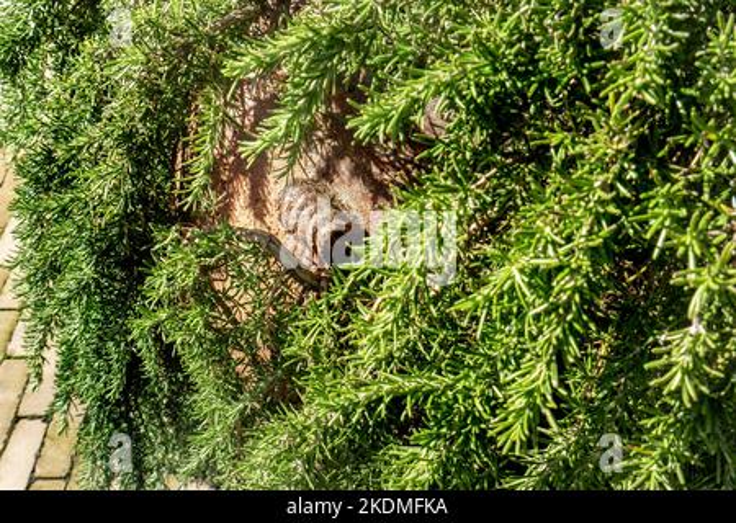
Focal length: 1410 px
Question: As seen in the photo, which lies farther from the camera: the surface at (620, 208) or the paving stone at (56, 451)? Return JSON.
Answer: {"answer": "paving stone at (56, 451)"}

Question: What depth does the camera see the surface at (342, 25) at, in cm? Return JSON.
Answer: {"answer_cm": 220.8}

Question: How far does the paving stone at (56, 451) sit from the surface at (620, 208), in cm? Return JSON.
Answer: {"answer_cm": 195.4}

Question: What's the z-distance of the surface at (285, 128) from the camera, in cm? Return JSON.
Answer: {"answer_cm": 222.7}

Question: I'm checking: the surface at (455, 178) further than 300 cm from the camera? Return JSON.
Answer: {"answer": false}

